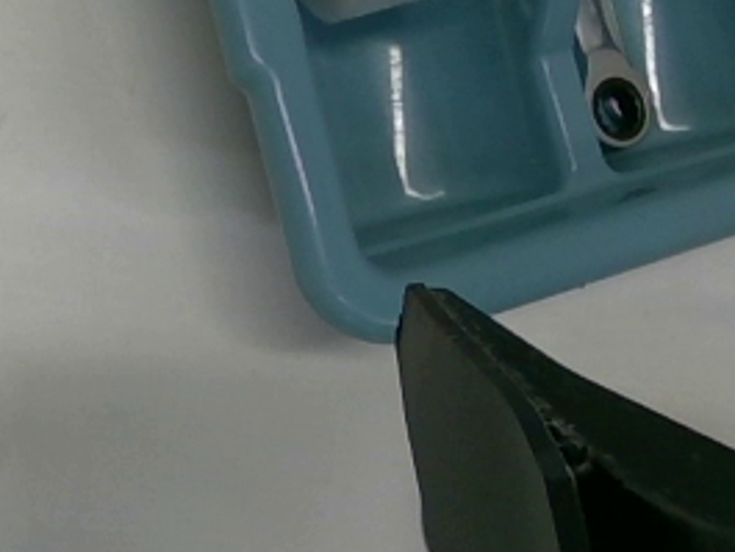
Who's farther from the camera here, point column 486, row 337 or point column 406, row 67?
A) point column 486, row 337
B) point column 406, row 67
B
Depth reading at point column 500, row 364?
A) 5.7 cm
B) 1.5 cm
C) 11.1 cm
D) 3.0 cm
C
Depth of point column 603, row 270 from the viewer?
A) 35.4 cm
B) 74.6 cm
A
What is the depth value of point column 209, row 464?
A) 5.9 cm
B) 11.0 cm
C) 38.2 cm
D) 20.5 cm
C
